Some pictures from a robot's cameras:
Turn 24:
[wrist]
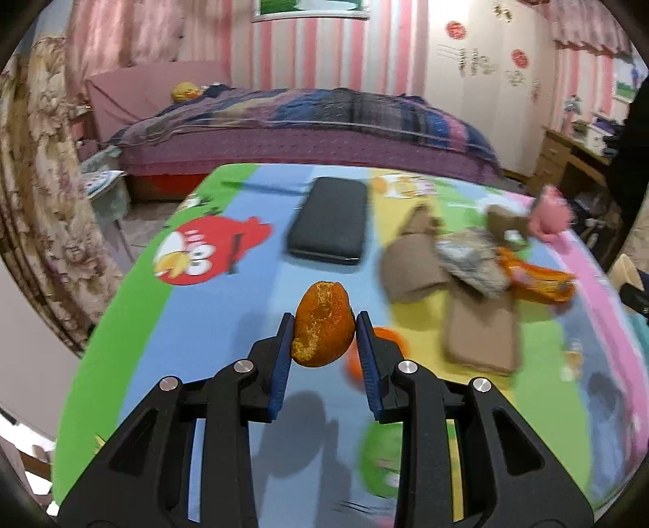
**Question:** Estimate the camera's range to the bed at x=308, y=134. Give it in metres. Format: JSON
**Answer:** {"estimate_m": 0.959}

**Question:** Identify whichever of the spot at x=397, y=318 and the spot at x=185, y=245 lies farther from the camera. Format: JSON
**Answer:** {"estimate": "spot at x=185, y=245"}

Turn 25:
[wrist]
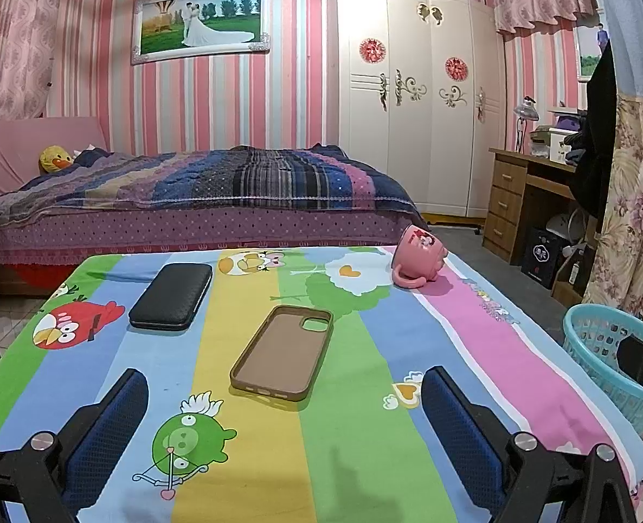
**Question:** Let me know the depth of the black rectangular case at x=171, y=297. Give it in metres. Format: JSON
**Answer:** {"estimate_m": 0.399}

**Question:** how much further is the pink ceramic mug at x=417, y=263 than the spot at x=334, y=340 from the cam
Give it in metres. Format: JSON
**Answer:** {"estimate_m": 0.129}

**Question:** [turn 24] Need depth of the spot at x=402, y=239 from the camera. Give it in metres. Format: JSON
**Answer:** {"estimate_m": 0.213}

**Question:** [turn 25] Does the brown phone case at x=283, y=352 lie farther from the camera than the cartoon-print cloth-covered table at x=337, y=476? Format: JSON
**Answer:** {"estimate": true}

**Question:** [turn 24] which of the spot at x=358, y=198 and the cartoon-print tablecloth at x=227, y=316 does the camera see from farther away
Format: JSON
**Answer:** {"estimate": "spot at x=358, y=198"}

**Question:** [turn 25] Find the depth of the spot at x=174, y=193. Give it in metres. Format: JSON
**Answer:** {"estimate_m": 1.164}

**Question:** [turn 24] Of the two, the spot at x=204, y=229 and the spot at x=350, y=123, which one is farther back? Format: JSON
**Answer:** {"estimate": "spot at x=350, y=123"}

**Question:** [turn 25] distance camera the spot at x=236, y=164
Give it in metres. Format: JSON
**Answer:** {"estimate_m": 1.575}

